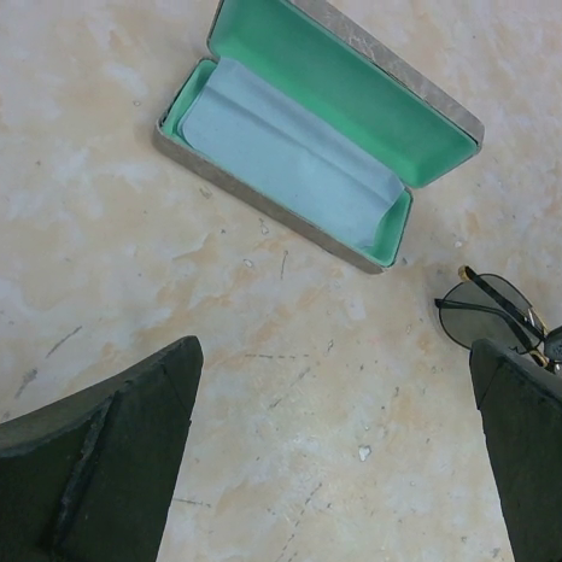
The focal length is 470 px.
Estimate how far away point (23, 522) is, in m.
0.067
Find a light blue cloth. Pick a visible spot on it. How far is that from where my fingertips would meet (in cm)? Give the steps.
Where the fingertips would meet: pixel (335, 351), depth ≈ 14.9 cm
Light blue cloth: pixel (243, 123), depth ≈ 28.3 cm
Ahead = object depth - fingertip depth = 28.3 - 14.9 = 13.4 cm
Right of the fingertips ≈ -5.5 cm
Down from the fingertips ≈ -11.9 cm
Straight-line distance = sqrt(ahead^2 + right^2 + down^2) = sqrt(13.4^2 + (-5.5)^2 + (-11.9)^2) = 18.7 cm
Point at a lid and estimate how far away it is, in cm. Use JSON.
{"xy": [300, 45], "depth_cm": 24.8}
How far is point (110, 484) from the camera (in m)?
0.092
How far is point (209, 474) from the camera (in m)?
0.233
